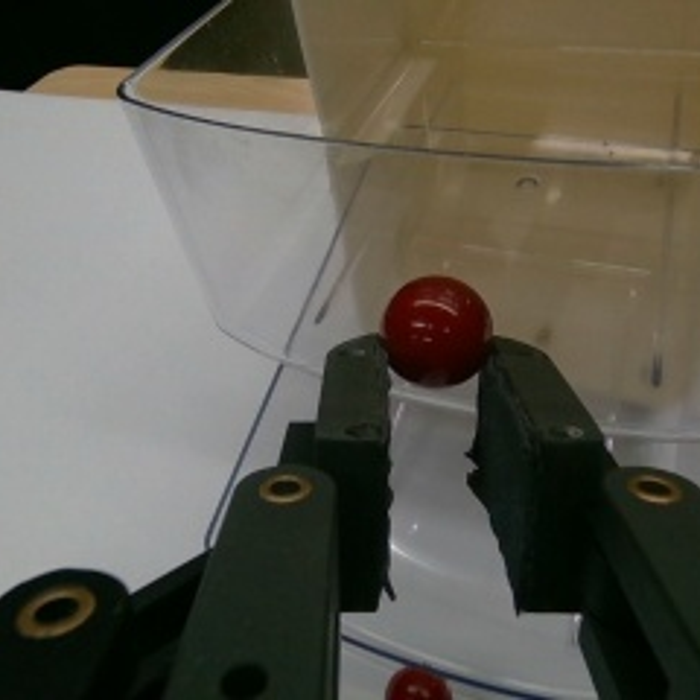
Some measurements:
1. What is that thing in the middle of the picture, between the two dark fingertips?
A shiny red ball
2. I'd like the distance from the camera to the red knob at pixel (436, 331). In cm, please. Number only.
10.4
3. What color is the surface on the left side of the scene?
White
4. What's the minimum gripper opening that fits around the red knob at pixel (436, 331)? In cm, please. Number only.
1.9
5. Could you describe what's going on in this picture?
A dark two-fingered gripper is holding a shiny red ball in front of clear plastic containers. Another round red object is partly visible at the bottom edge. A white surface stretches off to the left, with a strip of light wood behind it.
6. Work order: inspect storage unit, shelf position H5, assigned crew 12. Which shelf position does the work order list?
The work order lists shelf position H5.
